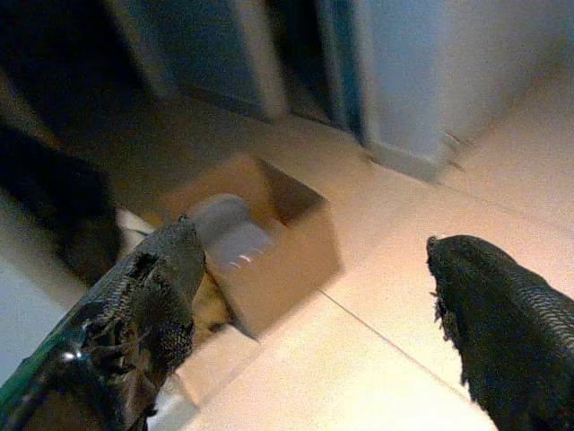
Question: I'd like the distance from the camera to the spot at pixel (322, 291). I need it in inches.
Answer: The depth of the spot at pixel (322, 291) is 37.1in.

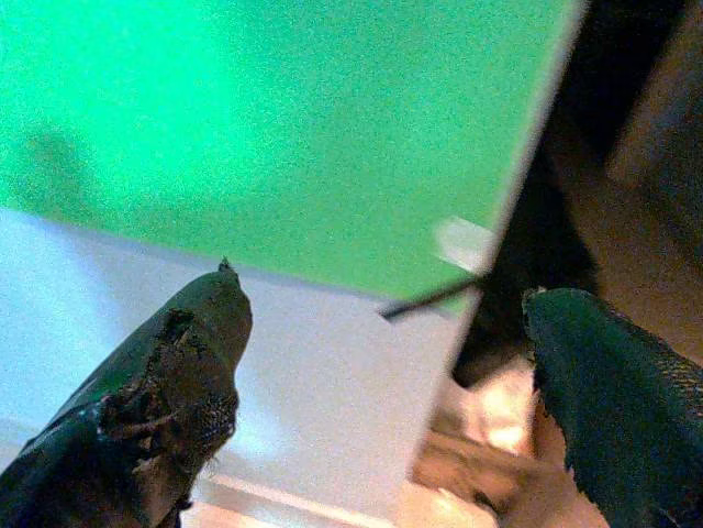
Question: I'd like the distance from the camera to the spot at pixel (114, 389). I need it in inches.
Answer: The depth of the spot at pixel (114, 389) is 2.4in.

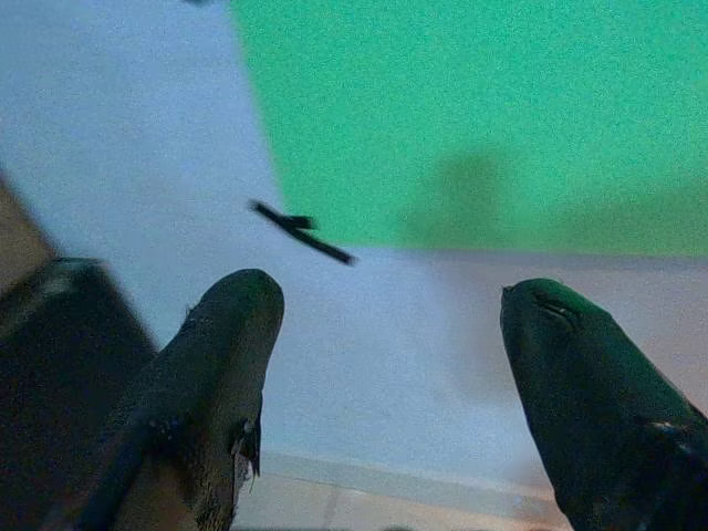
Question: I'd like the distance from the camera to the spot at pixel (560, 45). I need it in inches.
Answer: The depth of the spot at pixel (560, 45) is 11.7in.

